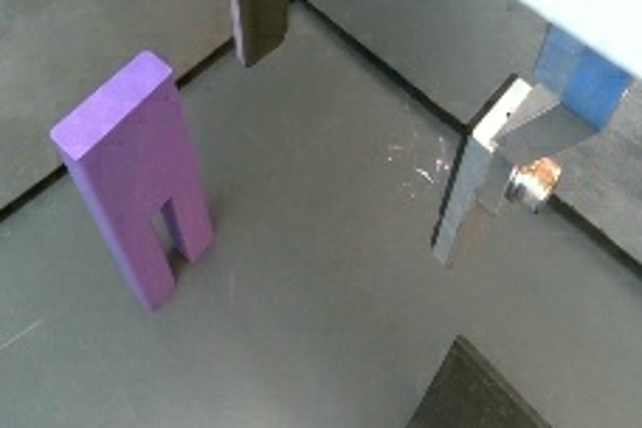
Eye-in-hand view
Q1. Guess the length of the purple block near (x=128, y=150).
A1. 9.8 cm

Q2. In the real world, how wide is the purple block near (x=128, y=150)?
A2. 5.5 cm

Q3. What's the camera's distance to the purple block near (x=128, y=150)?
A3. 19.7 cm

